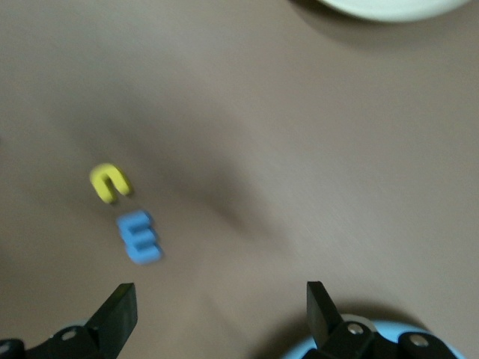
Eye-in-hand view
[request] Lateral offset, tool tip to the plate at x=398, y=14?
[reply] right by 0.123 metres
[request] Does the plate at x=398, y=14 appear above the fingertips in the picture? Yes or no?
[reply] yes
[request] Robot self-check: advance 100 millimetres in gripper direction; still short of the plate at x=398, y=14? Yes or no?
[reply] no
